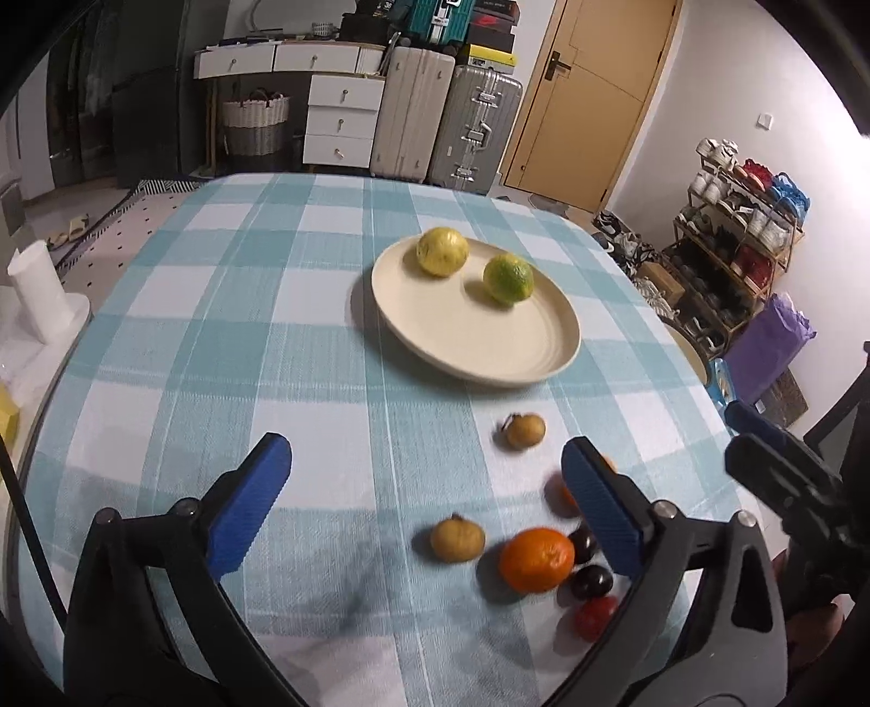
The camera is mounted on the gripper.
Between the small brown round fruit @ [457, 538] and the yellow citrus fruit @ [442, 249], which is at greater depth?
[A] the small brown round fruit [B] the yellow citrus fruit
B
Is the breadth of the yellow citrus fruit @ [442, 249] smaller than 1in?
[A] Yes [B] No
B
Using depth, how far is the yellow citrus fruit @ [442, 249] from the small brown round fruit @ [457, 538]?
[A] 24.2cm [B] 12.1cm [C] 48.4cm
A
